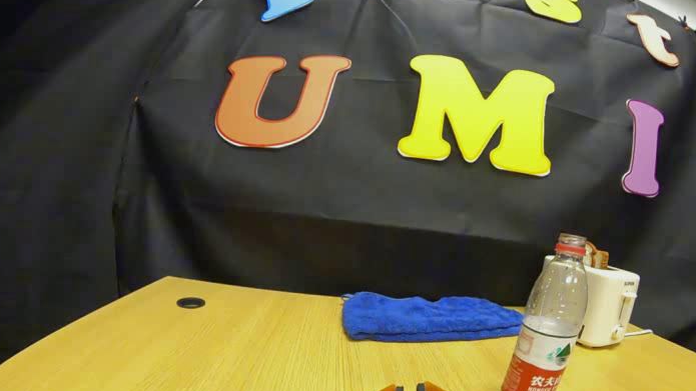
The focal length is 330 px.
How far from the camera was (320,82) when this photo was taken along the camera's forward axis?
2.340ft

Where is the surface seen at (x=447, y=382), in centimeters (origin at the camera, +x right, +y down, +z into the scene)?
(11.1, 25.0, 30.5)

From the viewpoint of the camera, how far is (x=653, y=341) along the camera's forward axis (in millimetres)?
353

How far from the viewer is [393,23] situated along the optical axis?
0.723 m

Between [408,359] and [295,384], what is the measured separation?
0.533 feet

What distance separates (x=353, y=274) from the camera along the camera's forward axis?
62.6 centimetres

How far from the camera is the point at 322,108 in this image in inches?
27.31

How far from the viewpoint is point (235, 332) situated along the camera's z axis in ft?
1.371

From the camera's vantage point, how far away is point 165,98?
2.367 ft

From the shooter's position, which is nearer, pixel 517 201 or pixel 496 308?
pixel 496 308

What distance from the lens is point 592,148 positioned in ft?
1.944

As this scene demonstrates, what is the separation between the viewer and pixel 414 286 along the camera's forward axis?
612mm

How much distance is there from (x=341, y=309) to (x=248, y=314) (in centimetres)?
17.6

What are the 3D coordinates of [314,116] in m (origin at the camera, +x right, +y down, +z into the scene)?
(-0.077, -0.199, 0.691)

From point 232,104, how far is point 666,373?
105.5 cm

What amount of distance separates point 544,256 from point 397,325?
38.7cm

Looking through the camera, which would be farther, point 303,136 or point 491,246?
point 303,136

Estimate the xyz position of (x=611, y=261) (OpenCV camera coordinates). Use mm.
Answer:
(623, 149, 559)

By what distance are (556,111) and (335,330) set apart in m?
0.716

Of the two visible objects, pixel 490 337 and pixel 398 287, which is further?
pixel 398 287

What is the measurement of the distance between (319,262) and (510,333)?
399mm
